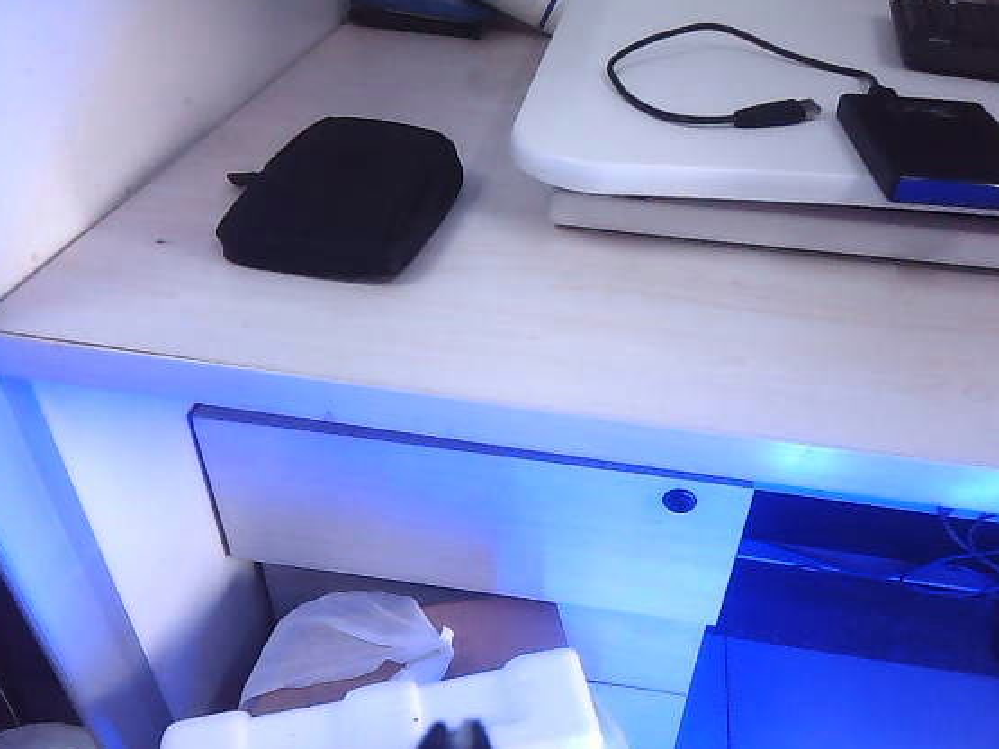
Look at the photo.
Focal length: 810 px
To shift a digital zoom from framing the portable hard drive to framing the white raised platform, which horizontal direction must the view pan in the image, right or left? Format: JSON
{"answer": "left"}
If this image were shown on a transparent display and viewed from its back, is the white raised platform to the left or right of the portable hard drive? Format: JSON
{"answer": "right"}
